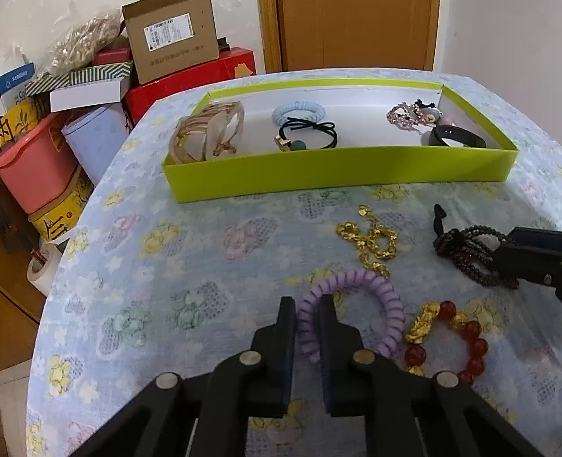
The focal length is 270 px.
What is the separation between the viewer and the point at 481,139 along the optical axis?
190 mm

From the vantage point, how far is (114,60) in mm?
505

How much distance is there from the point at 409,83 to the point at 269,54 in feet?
2.53

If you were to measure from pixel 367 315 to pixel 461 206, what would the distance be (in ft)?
0.36

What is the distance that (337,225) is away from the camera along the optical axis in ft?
0.53

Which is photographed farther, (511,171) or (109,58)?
(109,58)

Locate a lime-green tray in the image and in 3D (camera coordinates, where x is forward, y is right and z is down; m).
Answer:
(335, 178), at (0.180, 0.036, -0.034)

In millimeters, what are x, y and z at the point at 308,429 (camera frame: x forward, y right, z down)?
(90, 10, 83)

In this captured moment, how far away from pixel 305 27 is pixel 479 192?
0.94m

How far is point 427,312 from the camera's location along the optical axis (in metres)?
0.11

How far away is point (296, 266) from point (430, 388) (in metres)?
0.10

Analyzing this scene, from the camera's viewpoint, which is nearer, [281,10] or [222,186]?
[222,186]

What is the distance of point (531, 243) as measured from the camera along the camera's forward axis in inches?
4.07

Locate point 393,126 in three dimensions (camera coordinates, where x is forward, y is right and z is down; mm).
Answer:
(240, 109, -101)

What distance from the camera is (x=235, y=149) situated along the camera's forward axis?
8.58 inches

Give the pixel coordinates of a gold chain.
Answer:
[375, 244]

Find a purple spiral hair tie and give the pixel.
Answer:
[352, 277]

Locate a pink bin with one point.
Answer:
(34, 160)

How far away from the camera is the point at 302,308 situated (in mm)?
126

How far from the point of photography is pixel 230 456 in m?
0.04

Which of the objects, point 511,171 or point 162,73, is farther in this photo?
point 162,73
